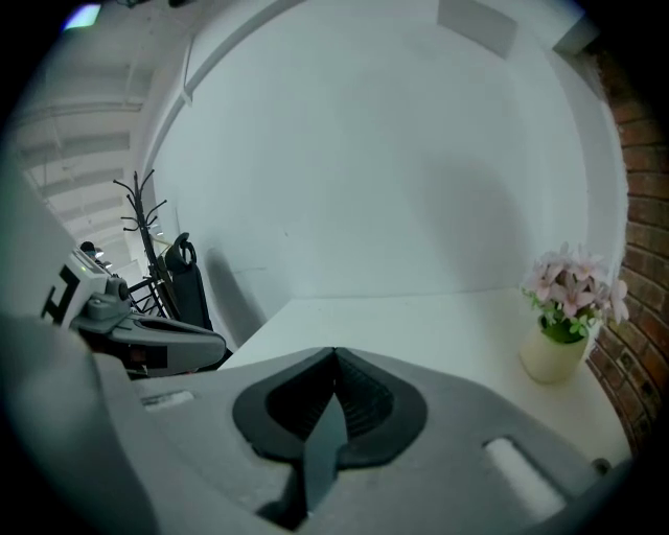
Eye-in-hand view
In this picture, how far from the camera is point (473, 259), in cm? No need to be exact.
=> Maybe 37cm.
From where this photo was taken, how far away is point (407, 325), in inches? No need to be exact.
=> It's 14in away.
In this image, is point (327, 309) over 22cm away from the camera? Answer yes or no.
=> yes
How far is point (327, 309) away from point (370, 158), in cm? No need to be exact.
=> About 48cm.
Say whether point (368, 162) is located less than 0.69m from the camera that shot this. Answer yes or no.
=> yes
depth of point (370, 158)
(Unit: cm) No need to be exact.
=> 39cm.
